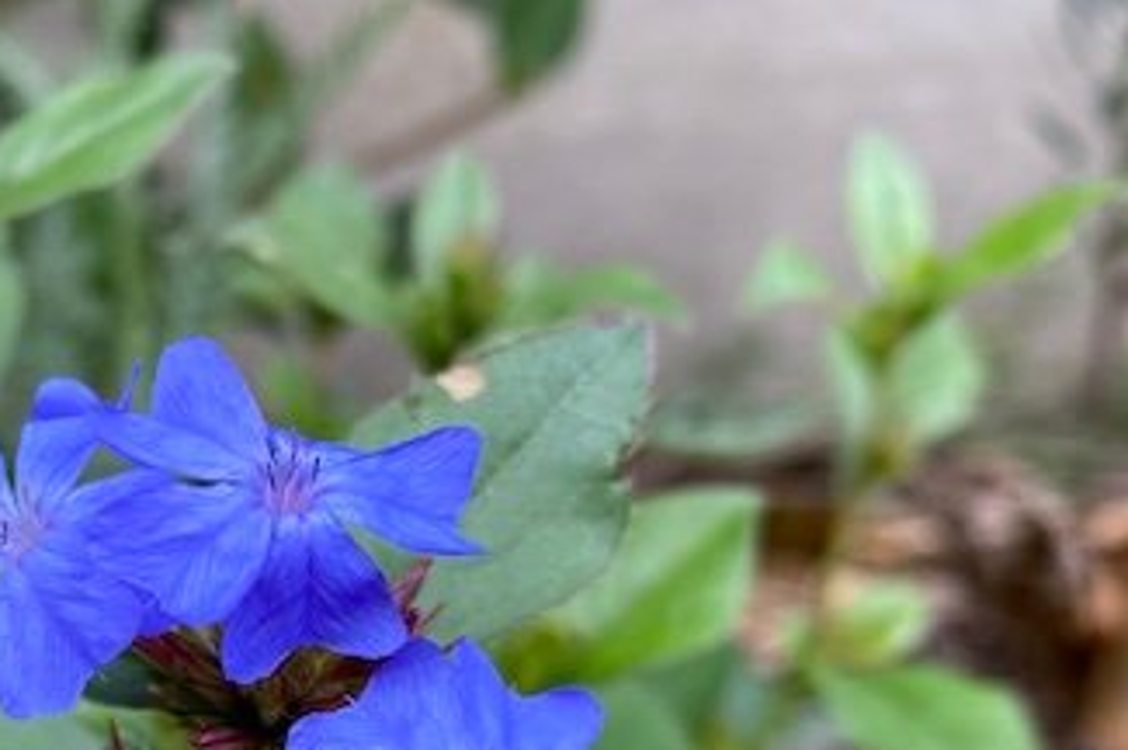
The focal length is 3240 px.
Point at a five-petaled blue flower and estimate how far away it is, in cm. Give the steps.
Position in the image: (272, 515)
Endpoints: (50, 404), (477, 550)
Span in pixels = √((477 - 50)² + (550 - 404)²) = 451 px
Real span ≈ 2.3 cm
Distance from the camera = focal length · real span / span in pixels = 3240 · 2.3 / 451 = 16.5 cm
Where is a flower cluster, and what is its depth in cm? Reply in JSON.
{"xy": [282, 664], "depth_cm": 17.7}
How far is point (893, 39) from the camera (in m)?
0.445
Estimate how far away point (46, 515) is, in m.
0.172
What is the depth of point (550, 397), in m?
0.187
